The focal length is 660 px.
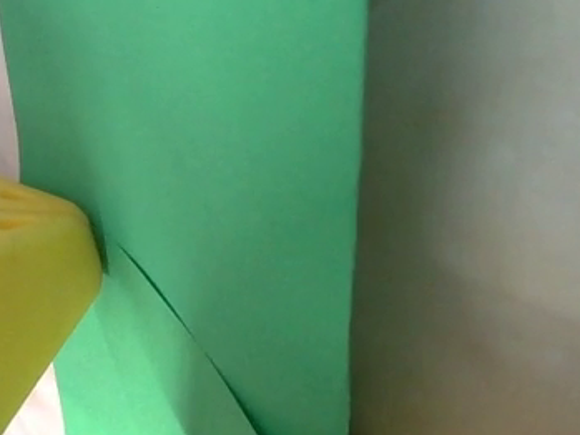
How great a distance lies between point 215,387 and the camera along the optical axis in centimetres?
9.1

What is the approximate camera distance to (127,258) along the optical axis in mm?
100

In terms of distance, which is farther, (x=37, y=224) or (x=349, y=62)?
(x=37, y=224)

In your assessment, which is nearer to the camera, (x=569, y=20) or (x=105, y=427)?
(x=569, y=20)

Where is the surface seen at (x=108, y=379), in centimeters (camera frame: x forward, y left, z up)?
(12.3, 3.5, -3.1)

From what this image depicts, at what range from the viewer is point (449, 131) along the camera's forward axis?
65 millimetres

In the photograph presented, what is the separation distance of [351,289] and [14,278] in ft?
0.16

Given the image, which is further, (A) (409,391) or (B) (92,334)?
(B) (92,334)

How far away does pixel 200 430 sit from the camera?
9.8cm

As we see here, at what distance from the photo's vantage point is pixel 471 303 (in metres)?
0.07

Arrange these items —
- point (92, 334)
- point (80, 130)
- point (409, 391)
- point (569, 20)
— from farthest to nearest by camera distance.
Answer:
point (92, 334)
point (80, 130)
point (409, 391)
point (569, 20)

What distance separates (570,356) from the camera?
65 millimetres

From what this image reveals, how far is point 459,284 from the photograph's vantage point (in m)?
0.07

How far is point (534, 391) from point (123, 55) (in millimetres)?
63

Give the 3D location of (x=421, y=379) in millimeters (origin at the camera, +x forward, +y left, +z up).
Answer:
(77, -15, -19)

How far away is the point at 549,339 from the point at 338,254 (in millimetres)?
22

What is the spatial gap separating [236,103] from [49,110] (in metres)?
0.05

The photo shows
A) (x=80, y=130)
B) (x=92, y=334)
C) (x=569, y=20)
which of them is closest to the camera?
(x=569, y=20)

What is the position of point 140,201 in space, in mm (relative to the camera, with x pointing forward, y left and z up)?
(92, 22, 2)

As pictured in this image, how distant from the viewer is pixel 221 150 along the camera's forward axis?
0.249 ft

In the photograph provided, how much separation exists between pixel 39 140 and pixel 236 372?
0.06 metres

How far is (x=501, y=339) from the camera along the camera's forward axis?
69 millimetres
